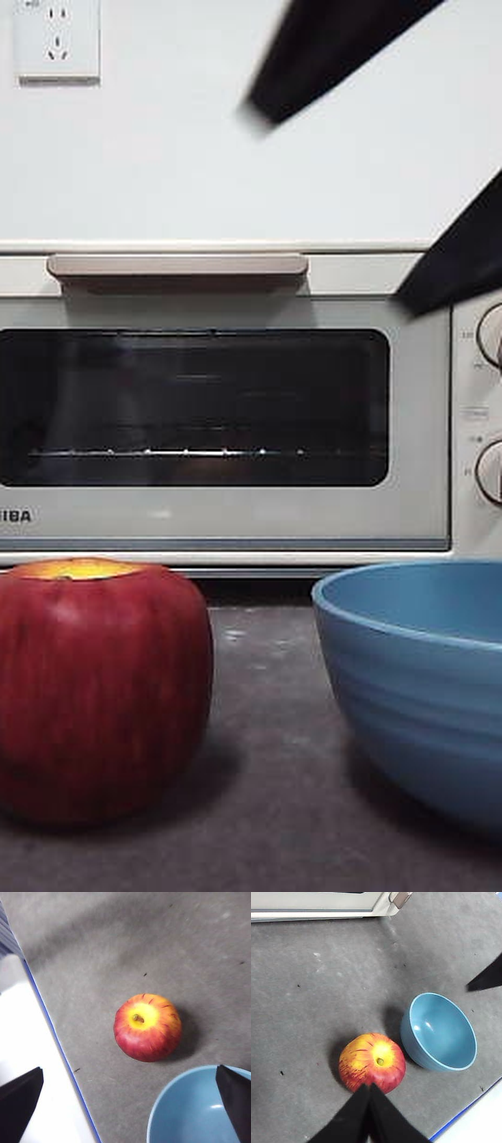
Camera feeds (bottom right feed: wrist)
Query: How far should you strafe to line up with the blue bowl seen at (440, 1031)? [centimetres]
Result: right: 11.5 centimetres
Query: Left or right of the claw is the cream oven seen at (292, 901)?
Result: left
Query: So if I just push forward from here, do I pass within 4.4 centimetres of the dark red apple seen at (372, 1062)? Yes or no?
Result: no
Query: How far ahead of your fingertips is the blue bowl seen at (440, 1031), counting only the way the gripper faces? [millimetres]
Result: ~311 millimetres
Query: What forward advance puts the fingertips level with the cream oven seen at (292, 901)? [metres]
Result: ~0.293 metres
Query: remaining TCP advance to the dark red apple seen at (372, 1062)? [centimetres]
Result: ~16.4 centimetres
